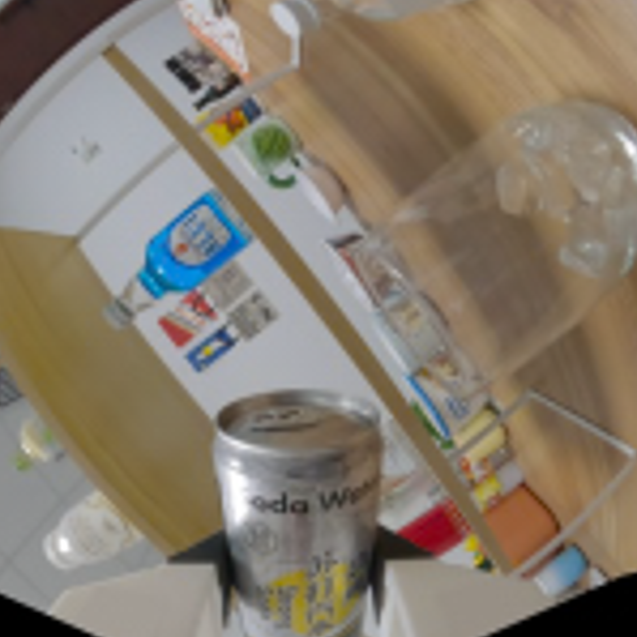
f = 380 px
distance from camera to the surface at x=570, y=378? 29 cm.
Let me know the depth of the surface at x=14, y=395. 160 cm.
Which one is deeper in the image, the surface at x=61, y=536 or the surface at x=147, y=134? The surface at x=147, y=134.
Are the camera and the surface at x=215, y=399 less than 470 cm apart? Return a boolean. True
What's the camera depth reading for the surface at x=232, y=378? 205 cm.
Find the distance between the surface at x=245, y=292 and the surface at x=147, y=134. 116 cm.
